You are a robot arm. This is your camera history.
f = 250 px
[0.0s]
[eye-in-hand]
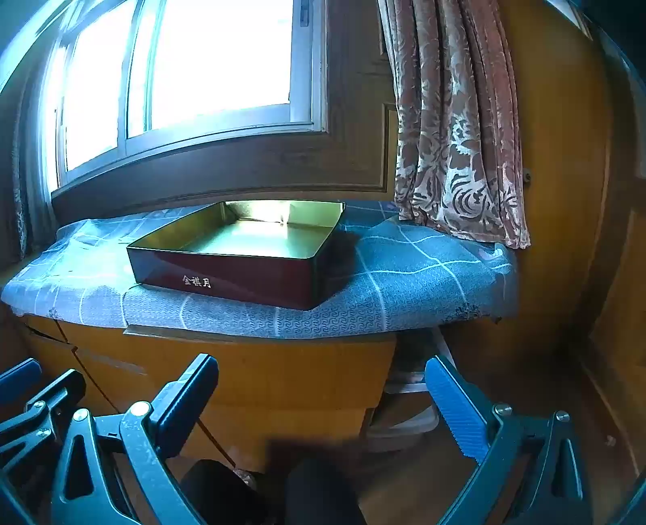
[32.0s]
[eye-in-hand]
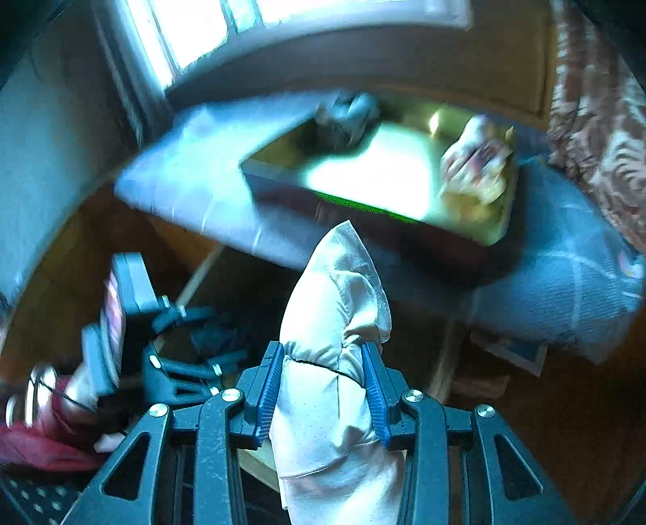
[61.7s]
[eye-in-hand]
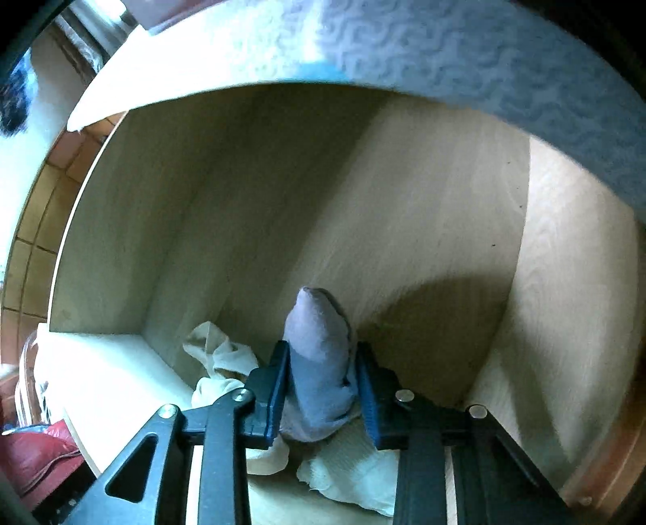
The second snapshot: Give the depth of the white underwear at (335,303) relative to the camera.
Roughly 12.8 centimeters from the viewpoint.
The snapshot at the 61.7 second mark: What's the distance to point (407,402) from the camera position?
Approximately 7.3 centimeters.
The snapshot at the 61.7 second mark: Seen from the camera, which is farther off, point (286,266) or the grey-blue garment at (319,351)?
The more distant is point (286,266).
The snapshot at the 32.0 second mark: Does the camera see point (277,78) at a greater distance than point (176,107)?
no
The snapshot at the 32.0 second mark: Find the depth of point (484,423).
6.1 centimeters.
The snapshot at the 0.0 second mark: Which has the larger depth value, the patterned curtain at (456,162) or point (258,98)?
Point (258,98), I'd say.
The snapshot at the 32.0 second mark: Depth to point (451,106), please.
It's 39.1 centimeters away.
